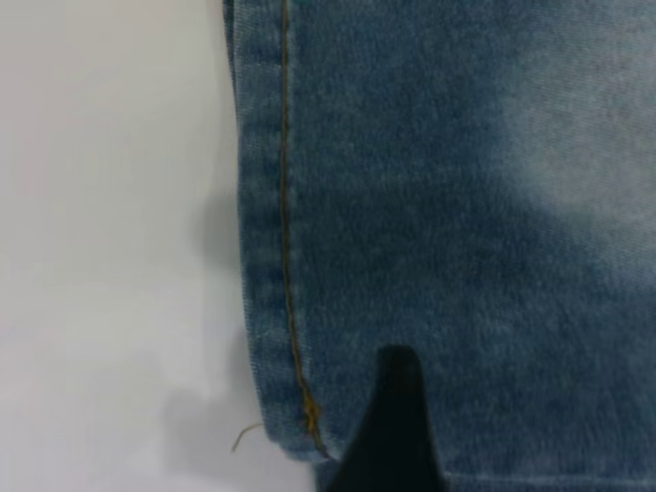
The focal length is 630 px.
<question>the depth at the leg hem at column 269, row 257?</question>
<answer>8.1 inches</answer>
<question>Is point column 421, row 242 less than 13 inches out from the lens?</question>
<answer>yes</answer>
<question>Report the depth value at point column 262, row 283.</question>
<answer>8.1 inches</answer>
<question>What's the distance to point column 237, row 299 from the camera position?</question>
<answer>8.2 inches</answer>
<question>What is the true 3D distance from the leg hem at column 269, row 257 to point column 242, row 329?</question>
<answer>1.0 inches</answer>
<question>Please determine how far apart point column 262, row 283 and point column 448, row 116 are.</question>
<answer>3.3 inches</answer>
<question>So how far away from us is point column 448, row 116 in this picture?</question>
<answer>8.4 inches</answer>
